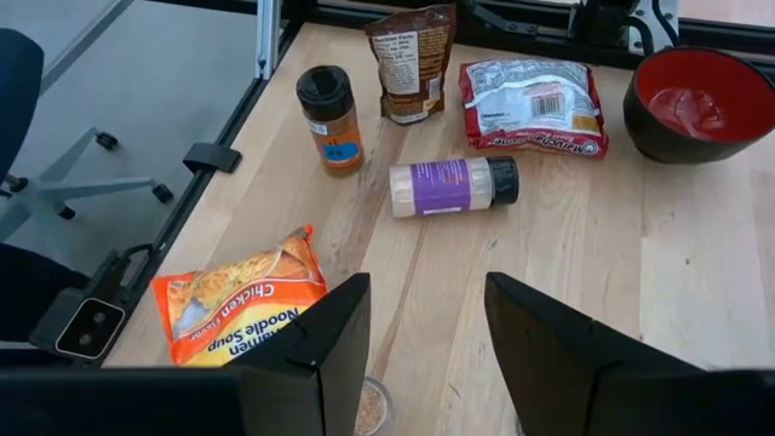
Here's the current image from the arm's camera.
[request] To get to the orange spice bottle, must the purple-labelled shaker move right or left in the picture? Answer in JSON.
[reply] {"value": "left"}
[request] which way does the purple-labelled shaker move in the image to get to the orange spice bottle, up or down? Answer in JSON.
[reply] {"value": "up"}
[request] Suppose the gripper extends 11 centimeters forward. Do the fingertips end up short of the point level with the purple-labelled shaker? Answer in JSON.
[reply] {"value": true}
